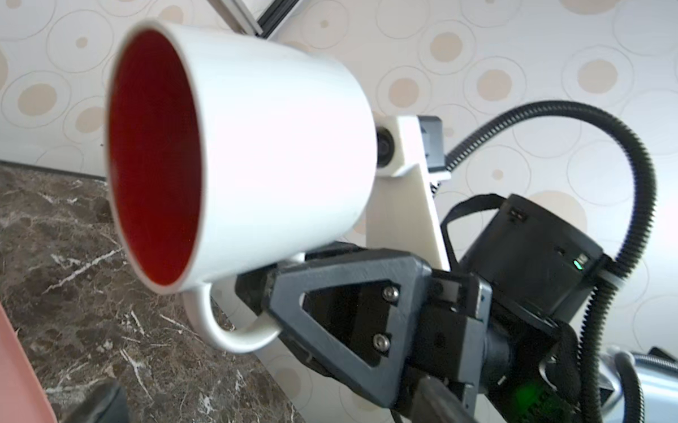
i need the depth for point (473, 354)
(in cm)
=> About 18 centimeters.
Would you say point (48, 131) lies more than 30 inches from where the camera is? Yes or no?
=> No.
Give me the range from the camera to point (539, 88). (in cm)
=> About 75 centimeters.
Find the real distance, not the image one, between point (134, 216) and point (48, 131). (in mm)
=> About 602 millimeters.
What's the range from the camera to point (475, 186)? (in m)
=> About 0.77 meters.
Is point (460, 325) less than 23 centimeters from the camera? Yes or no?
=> Yes.
